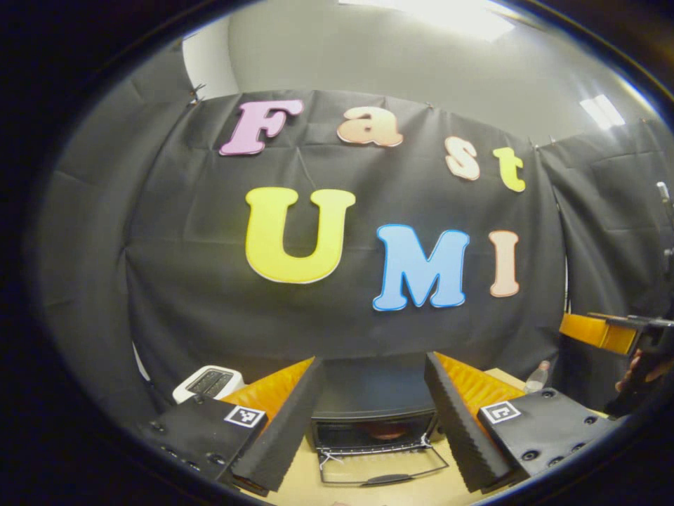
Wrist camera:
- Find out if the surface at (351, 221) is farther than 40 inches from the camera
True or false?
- False.
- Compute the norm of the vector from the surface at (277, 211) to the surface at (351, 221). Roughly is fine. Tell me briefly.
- The surface at (277, 211) and the surface at (351, 221) are 10 inches apart.
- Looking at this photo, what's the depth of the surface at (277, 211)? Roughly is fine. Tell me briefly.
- The surface at (277, 211) sits 28 inches from the camera.
